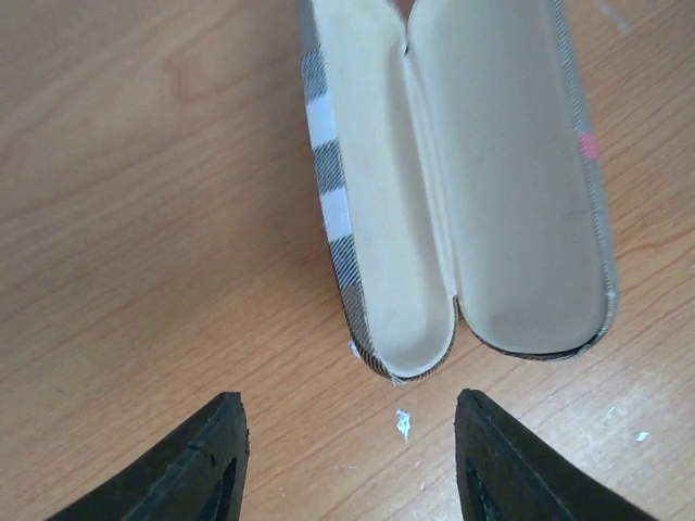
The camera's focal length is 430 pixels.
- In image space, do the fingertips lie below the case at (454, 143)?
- Yes.
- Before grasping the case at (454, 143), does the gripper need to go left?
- No
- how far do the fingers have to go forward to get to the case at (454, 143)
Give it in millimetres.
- 124 millimetres forward.
